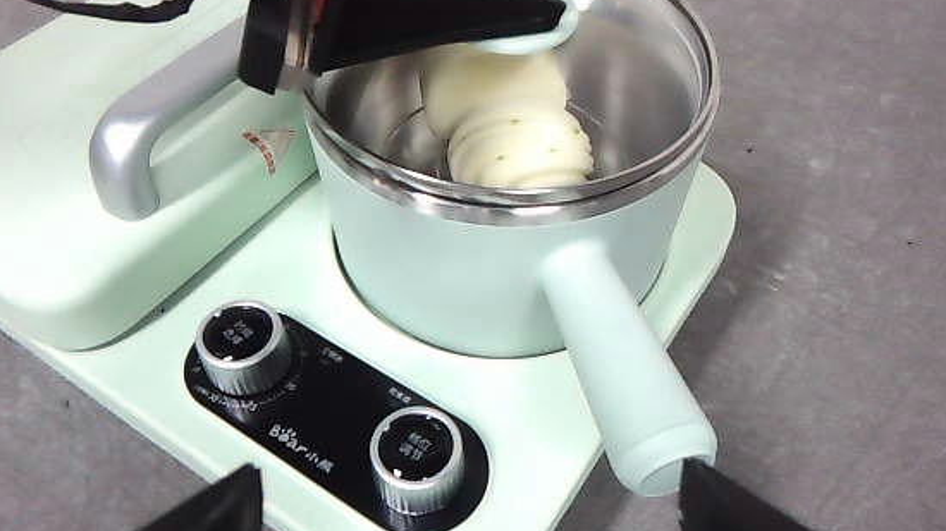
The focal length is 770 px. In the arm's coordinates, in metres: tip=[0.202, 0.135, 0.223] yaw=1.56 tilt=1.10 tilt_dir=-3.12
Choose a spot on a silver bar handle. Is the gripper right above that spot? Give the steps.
Silver bar handle: at (135, 122)
Spot straight below the gripper: below the image
Gap right in the image ≈ -0.132 m
Gap up in the image ≈ 0.189 m
Image right, in the arm's axes = (cos(yaw), sin(yaw)) = (cos(1.56), sin(1.56)) = (0.011, 1.000)
Image up, in the arm's axes = (-sin(yaw), cos(yaw)) = (-1.000, 0.011)
Move = gap right · image right + gap up · image up = -0.132 · (0.011, 1.000) + 0.189 · (-1.000, 0.011) = (-0.190, -0.130) m
New position = tip + move = (0.202, 0.135) + (-0.190, -0.130) = (0.012, 0.005) m
Length of the move = √((-0.190)² + (-0.130)²) = 0.230 m
Lined up (within 0.02 m)? 0.230 ≥ 0.02, so no
